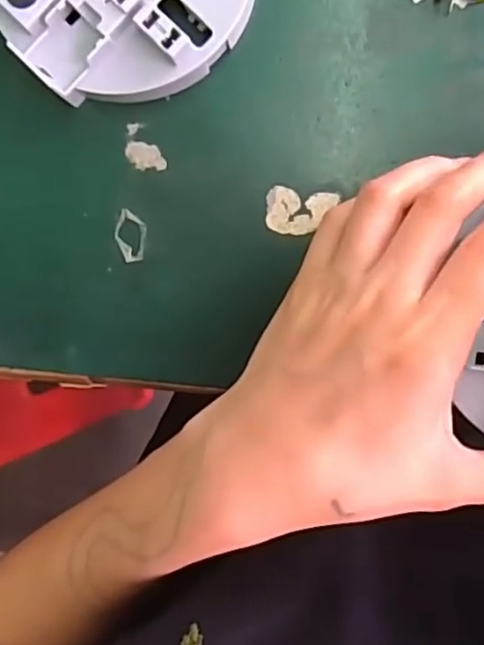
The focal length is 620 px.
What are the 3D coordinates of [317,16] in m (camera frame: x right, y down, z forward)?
(0.030, -0.121, 0.237)

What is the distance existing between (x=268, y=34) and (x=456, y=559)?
23.1 centimetres

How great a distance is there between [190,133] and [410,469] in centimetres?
14.8

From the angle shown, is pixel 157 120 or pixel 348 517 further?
pixel 157 120

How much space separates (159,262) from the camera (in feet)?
0.822

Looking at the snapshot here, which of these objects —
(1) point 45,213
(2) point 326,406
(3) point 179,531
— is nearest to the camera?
(2) point 326,406

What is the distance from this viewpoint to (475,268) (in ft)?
0.655

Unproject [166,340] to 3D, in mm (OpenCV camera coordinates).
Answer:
(-30, 7, 254)

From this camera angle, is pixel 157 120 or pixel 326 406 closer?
pixel 326 406

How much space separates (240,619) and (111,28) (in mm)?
218

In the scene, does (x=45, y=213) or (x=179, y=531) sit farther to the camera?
(x=45, y=213)

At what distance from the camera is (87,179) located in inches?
9.83

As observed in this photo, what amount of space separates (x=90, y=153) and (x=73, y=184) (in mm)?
14

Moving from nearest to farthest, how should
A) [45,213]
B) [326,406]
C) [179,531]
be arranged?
[326,406]
[179,531]
[45,213]

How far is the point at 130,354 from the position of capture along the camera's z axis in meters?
0.254

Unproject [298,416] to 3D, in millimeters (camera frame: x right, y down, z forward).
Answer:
(19, 30, 207)

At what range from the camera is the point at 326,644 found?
0.735 ft

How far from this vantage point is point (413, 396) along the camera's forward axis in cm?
19.5

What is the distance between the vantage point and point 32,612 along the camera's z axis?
0.280 m

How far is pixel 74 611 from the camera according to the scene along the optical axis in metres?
0.267

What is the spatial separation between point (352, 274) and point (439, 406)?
5.2 centimetres

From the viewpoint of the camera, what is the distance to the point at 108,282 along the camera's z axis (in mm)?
251
